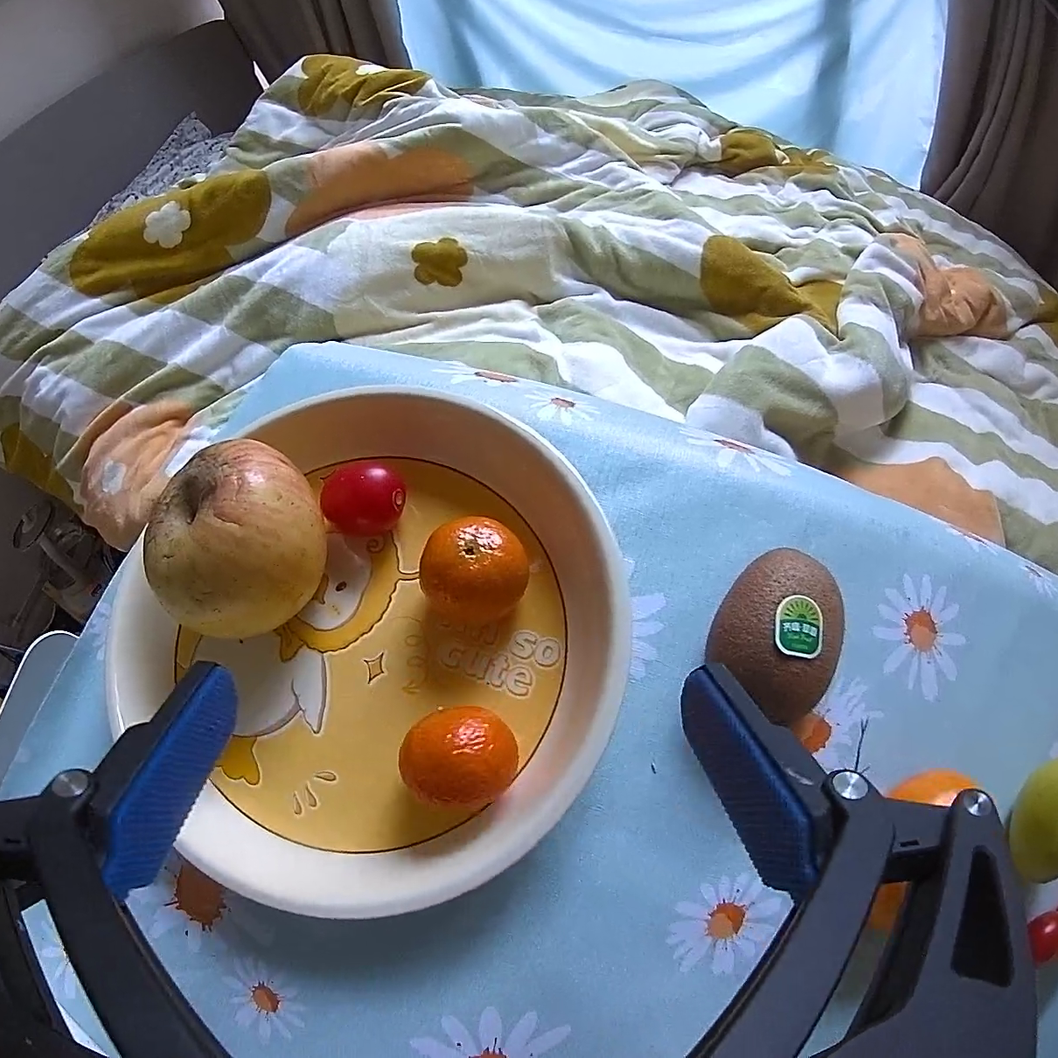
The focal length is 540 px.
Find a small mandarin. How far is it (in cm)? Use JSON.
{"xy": [460, 755], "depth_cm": 14.3}
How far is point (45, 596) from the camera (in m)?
1.052
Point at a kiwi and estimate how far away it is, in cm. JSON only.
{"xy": [785, 685], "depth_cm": 14.0}
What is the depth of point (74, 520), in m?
0.987
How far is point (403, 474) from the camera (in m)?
0.231
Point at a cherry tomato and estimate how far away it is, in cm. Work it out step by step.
Pixel: (363, 495)
Edge pixels: (363, 461), (363, 535)
Size in the image = 535 - 461 = 74 px
Real size ≈ 2.9 cm
Distance = focal length * real size / size in the image = 540 * 2.9 / 74 = 21.2 cm
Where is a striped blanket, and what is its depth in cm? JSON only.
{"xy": [629, 247], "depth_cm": 52.8}
